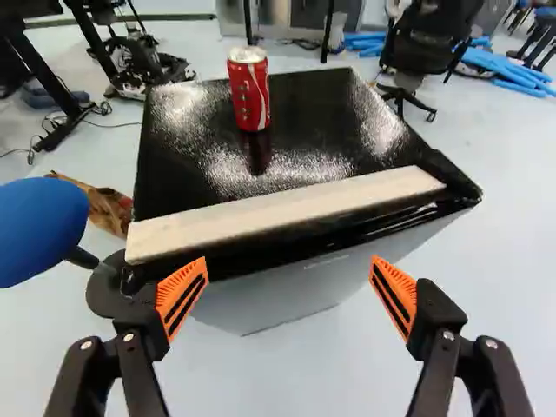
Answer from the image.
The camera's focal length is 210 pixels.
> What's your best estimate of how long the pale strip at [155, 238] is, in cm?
Around 42.8 cm.
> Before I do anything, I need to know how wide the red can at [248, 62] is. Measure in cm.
Around 5.4 cm.
